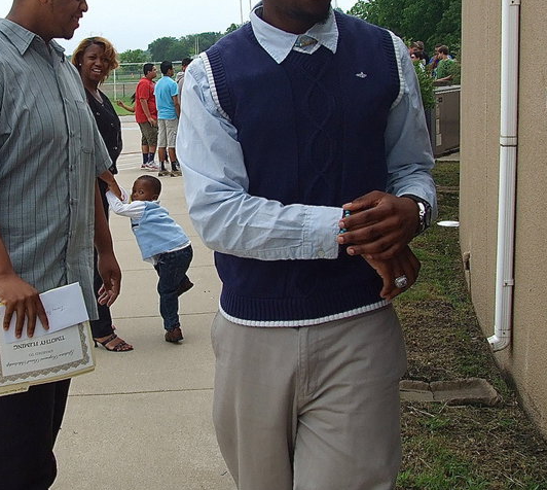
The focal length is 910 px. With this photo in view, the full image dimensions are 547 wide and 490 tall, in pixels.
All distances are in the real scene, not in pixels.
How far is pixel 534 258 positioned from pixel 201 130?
2283mm

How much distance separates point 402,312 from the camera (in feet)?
20.4

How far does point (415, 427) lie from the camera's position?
4.26 metres

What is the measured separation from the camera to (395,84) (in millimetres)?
2318

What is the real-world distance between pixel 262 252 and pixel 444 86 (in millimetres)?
13833

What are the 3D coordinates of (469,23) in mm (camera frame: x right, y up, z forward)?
(1391, 1575, 6388)

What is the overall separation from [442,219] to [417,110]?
7.38 m

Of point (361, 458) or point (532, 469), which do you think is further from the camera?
point (532, 469)

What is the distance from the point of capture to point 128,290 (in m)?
7.14

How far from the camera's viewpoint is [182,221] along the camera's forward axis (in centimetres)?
1015

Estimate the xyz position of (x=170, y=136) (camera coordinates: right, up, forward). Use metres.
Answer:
(-1.63, 1.71, 14.49)

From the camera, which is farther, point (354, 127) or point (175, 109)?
point (175, 109)

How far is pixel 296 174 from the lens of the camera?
2.22m

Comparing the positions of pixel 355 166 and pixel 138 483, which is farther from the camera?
pixel 138 483

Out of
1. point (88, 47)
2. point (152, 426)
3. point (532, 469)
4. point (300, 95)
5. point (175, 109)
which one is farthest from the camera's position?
point (175, 109)

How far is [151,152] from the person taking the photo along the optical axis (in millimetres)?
15616

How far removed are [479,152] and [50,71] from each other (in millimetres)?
3494

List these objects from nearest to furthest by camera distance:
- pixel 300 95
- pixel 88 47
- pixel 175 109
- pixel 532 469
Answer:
pixel 300 95, pixel 532 469, pixel 88 47, pixel 175 109

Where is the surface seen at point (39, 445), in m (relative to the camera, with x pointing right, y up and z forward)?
(-0.74, -0.63, 2.96)

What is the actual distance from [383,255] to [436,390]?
2.75 m

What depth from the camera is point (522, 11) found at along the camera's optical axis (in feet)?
13.6

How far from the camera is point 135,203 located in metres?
5.53

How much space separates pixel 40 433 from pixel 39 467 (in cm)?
11
